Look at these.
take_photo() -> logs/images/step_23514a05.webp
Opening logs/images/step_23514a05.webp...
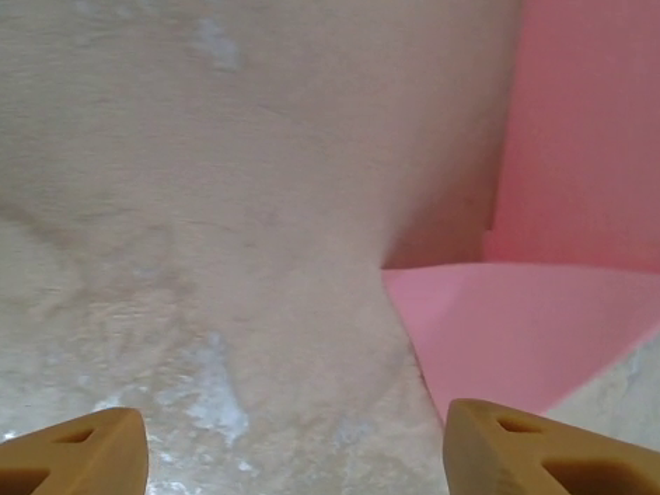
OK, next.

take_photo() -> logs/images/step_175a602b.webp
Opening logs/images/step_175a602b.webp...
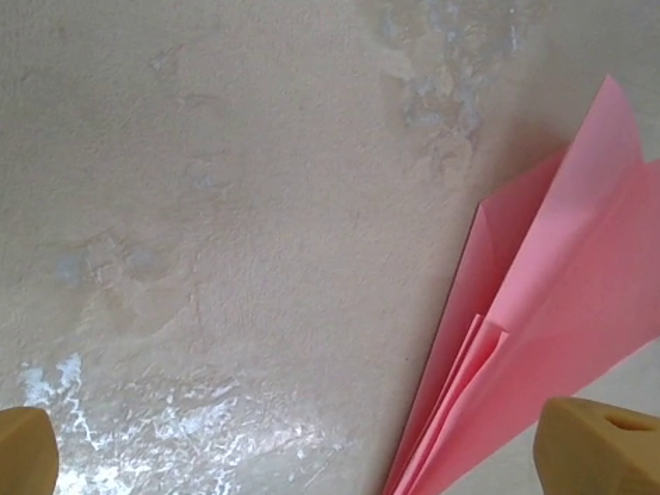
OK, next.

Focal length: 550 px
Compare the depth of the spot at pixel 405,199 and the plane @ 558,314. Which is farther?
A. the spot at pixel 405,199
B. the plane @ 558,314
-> B.
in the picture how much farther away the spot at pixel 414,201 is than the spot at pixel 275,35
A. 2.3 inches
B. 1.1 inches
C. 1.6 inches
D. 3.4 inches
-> C.
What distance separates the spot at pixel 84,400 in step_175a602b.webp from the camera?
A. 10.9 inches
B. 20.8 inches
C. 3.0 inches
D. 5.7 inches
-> D.
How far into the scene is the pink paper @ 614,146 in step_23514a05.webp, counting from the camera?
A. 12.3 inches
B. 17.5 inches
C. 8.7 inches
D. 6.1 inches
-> D.
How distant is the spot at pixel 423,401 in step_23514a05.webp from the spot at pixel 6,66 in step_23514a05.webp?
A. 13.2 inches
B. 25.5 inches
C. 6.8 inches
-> C.
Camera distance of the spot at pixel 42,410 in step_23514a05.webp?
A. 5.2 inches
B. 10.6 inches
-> A.
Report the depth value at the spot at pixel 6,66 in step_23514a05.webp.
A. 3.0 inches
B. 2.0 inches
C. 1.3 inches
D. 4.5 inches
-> D.
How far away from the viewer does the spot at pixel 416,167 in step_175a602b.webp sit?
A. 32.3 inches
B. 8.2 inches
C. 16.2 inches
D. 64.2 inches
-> B.
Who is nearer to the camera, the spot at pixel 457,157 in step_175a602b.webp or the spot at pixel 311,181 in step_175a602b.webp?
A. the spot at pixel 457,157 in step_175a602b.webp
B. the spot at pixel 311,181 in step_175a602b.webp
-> B.
